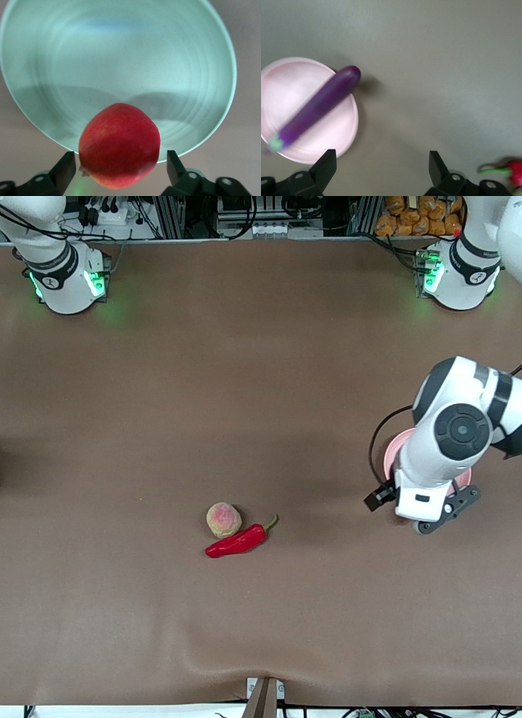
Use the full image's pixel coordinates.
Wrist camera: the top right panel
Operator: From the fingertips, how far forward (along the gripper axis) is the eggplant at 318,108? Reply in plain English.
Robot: Along the gripper's pointing direction, the eggplant at 318,108 lies ahead of the fingertips by 3.5 in.
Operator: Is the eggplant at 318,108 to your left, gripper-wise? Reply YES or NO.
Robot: YES
